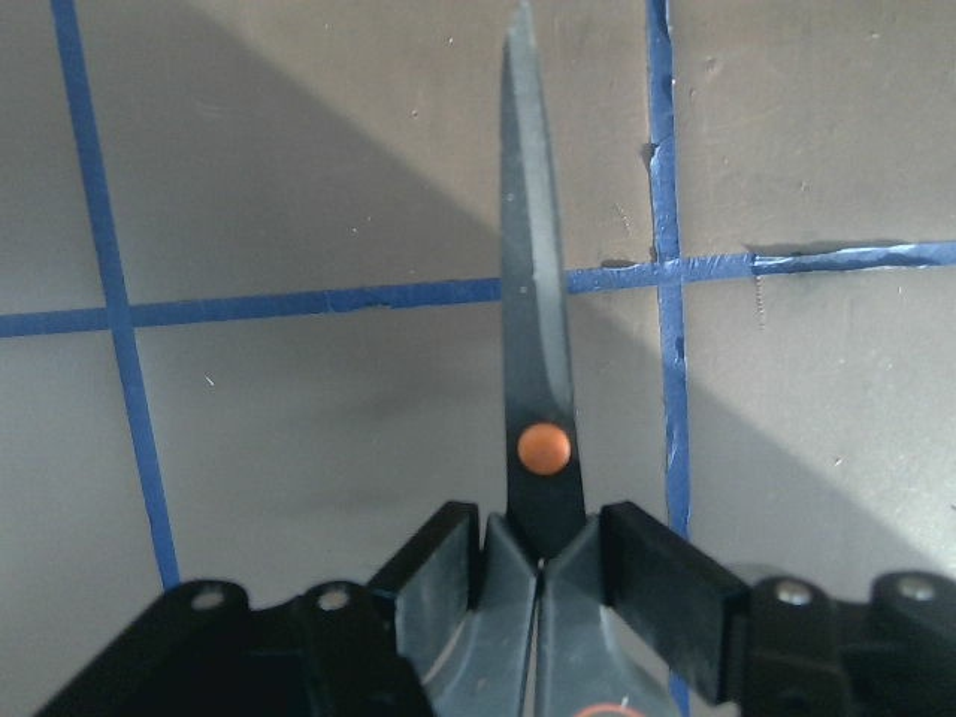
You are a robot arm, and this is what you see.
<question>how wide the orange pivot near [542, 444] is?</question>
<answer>about 1.1 cm</answer>
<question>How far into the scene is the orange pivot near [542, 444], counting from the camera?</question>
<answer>about 14.4 cm</answer>
